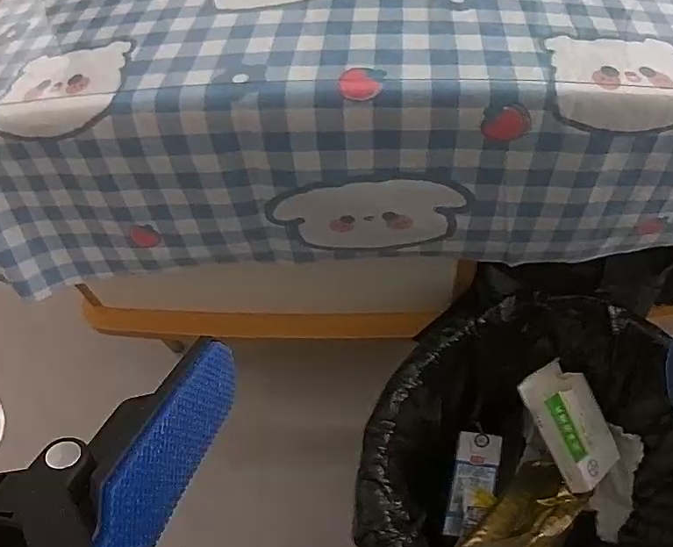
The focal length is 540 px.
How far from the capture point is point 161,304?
54.1 centimetres

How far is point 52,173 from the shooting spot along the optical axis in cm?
31.7

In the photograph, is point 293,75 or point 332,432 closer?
point 293,75

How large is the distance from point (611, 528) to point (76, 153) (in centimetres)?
54.3

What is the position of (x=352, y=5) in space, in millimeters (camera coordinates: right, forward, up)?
(5, 304, 163)

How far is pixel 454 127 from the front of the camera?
0.892 feet

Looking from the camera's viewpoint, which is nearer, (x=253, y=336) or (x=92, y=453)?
(x=92, y=453)

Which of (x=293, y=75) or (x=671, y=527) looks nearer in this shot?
(x=293, y=75)

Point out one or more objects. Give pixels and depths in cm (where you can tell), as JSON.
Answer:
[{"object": "gold wrapper", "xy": [524, 523]}, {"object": "table", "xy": [418, 14], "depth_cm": 29.4}, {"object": "round trash bin", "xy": [401, 409], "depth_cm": 38.8}]

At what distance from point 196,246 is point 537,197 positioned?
233 mm

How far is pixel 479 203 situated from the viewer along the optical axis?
0.323m

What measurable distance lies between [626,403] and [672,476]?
83 millimetres

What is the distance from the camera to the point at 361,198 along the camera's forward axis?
0.324m

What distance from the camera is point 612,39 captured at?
0.885 ft

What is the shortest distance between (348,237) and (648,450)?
335 mm

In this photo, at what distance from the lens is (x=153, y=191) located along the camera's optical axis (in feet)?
1.075

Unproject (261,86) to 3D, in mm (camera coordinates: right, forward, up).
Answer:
(-41, 269, 95)

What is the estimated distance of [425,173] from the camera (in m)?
0.303
